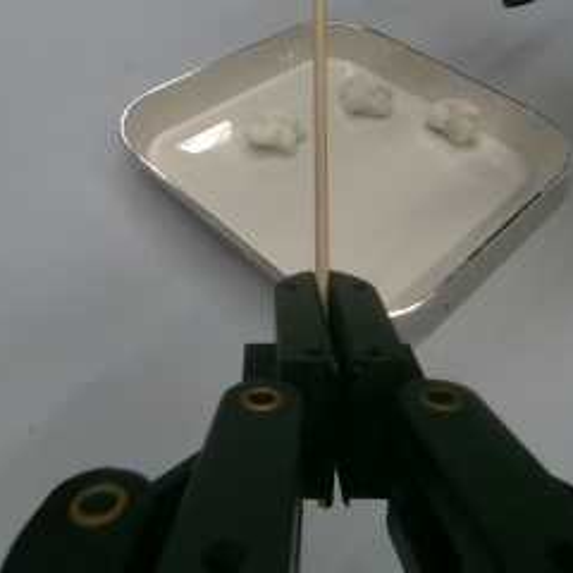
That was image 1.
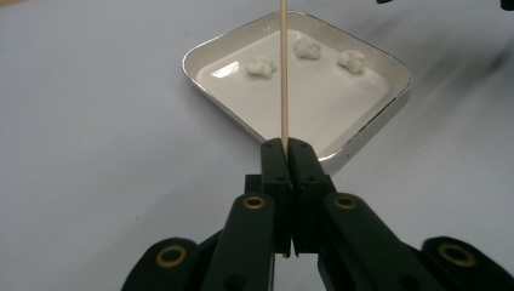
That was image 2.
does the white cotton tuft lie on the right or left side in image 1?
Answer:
right
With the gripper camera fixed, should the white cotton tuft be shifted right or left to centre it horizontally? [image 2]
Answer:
left
